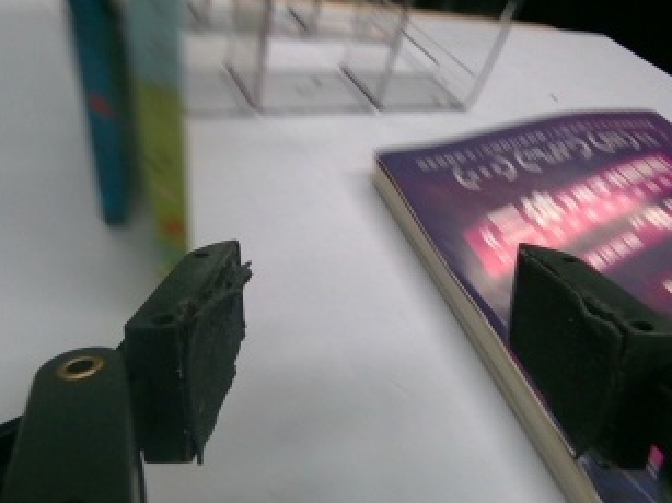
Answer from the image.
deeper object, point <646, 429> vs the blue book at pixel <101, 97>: the blue book at pixel <101, 97>
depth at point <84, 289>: 0.157 m
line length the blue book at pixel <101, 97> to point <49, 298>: 0.066 m
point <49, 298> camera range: 0.151 m
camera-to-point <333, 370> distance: 0.159 m
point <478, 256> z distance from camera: 0.191 m
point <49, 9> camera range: 0.285 m
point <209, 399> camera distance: 0.077 m
